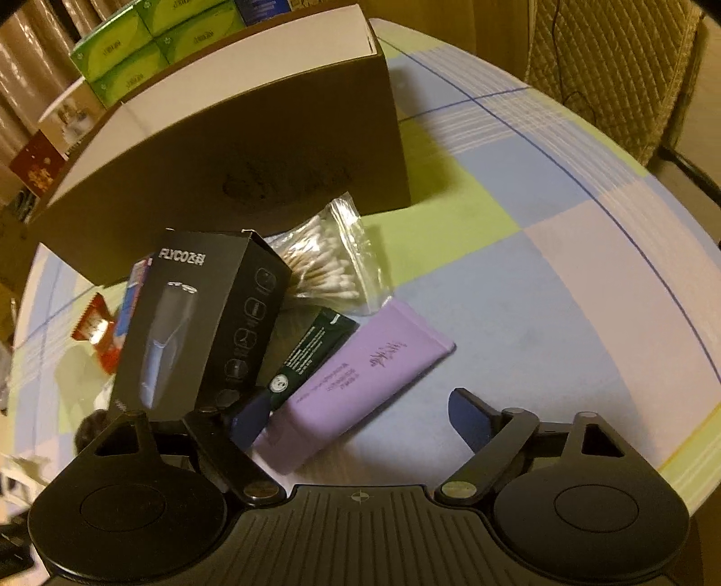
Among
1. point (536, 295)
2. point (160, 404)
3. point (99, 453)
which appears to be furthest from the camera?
point (536, 295)

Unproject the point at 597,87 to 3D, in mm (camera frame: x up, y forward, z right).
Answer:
(485, 462, 515)

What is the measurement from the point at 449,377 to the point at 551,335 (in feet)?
0.206

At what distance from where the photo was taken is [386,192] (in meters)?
0.218

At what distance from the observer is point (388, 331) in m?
0.184

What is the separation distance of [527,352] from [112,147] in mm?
479

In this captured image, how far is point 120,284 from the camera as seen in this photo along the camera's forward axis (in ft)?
0.915

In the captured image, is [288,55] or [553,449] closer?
[553,449]

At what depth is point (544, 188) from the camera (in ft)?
0.693

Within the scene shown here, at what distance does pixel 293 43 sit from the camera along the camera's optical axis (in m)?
0.290

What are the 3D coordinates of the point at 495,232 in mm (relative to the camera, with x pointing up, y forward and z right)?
(52, 204, 89)

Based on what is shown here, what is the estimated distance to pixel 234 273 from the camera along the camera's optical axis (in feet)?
0.492

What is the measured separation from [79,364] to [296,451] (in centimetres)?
26.1

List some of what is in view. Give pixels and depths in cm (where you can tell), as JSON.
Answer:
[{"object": "purple tube", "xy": [361, 383], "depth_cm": 16.3}, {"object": "wicker chair", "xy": [609, 68]}, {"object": "shaver box", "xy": [198, 325], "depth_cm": 14.9}, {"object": "dark green tube", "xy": [307, 352], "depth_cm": 18.4}]

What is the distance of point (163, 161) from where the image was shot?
0.562 feet

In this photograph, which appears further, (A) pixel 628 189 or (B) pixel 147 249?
(B) pixel 147 249

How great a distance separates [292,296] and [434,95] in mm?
272

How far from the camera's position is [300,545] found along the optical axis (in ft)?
0.141
